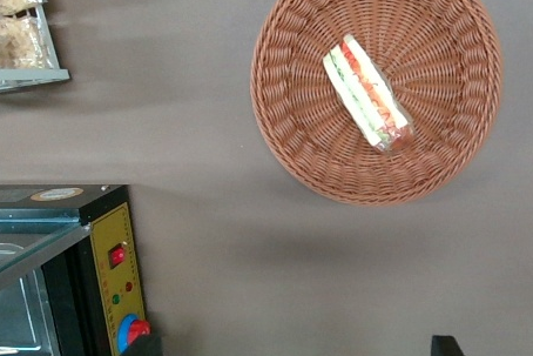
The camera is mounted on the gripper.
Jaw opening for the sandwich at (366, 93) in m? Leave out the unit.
0.051
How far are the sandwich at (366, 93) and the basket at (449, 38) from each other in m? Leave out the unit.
0.142
